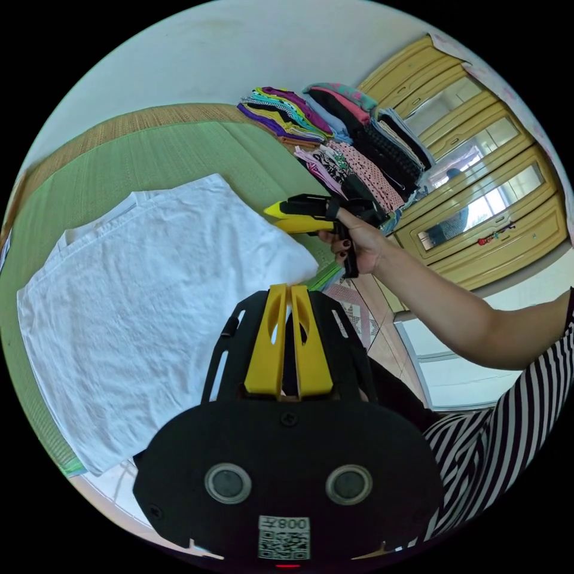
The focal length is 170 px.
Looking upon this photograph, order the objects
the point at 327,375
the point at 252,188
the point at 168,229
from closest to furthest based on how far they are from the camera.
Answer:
the point at 327,375 < the point at 168,229 < the point at 252,188

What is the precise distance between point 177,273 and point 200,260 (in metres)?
0.05

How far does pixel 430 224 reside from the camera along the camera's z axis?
1.06 m

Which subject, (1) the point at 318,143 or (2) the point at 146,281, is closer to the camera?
(2) the point at 146,281

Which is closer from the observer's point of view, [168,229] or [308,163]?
[168,229]

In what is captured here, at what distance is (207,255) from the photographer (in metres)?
0.29

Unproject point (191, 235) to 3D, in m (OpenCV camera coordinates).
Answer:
(-0.191, -0.112, 0.286)

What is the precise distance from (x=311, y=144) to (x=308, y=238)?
0.70m

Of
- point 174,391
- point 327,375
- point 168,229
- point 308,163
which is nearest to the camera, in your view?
point 327,375

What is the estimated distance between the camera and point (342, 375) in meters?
0.07

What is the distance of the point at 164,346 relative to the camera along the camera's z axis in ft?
0.69

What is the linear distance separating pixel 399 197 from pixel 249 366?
94.4 centimetres

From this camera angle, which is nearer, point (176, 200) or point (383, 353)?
point (176, 200)

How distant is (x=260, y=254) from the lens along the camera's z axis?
32.8 cm

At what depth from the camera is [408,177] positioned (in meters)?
0.70

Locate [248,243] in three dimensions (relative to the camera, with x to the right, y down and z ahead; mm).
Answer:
(-84, -100, 331)

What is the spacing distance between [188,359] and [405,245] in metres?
1.72

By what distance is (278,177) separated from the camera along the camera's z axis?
49.3 cm

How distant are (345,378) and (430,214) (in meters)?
1.65

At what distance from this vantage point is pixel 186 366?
21.1 centimetres

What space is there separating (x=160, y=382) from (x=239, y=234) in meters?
0.31

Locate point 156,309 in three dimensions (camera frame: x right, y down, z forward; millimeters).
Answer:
(-215, 28, 222)

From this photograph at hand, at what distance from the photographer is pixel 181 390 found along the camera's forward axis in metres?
0.19
